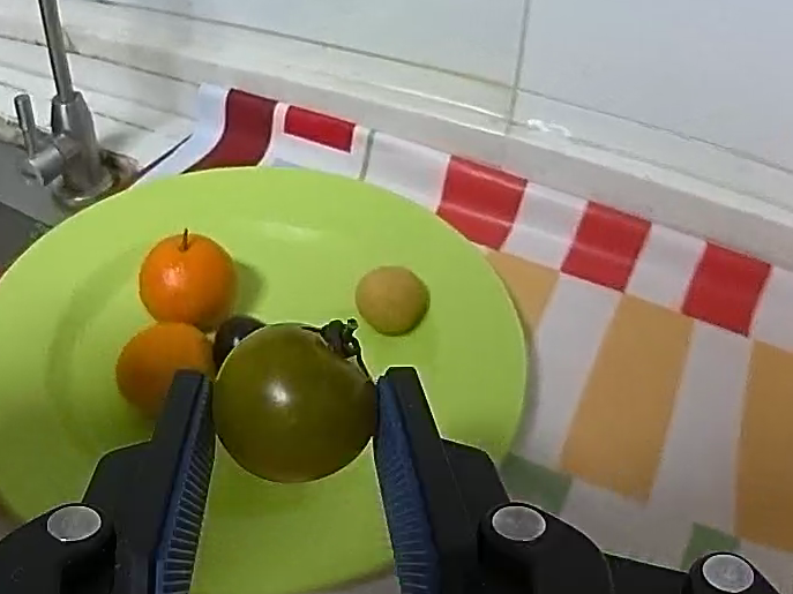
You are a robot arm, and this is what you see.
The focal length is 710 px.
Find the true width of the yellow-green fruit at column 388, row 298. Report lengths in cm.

about 2.8 cm

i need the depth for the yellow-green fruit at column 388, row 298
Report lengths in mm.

about 278 mm

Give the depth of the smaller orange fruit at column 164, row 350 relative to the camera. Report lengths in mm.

about 246 mm

